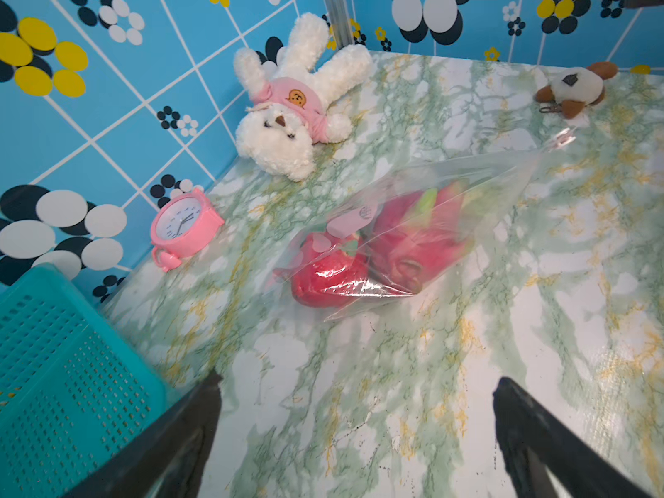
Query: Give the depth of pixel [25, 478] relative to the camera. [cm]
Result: Looks like 39.9cm.
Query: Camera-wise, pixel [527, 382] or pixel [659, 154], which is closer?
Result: That's pixel [527, 382].
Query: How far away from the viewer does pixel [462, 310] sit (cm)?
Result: Roughly 32.9cm from the viewpoint.
